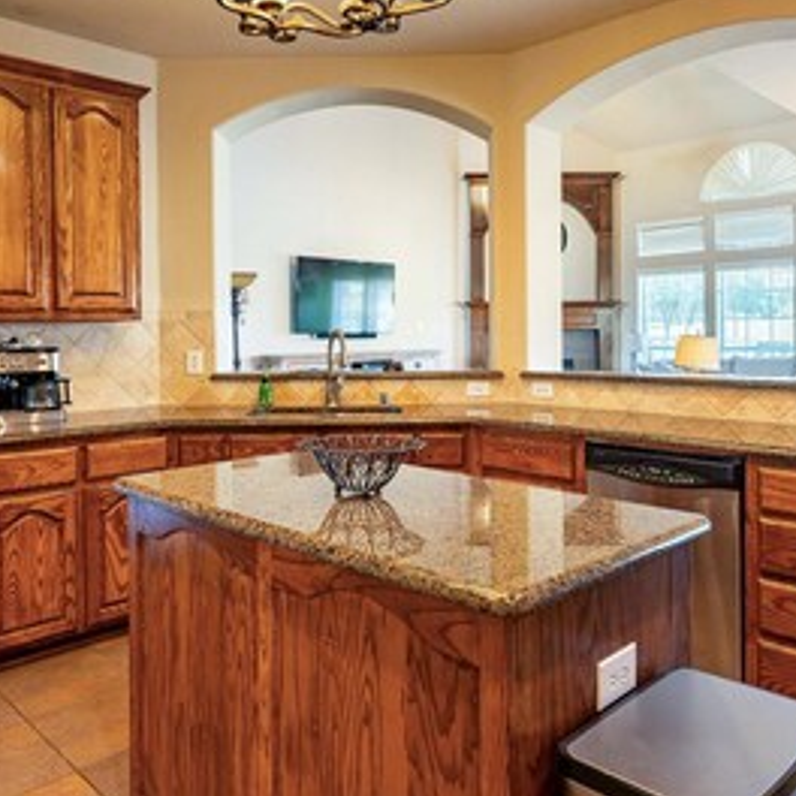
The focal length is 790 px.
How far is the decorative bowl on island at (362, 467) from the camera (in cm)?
172.3
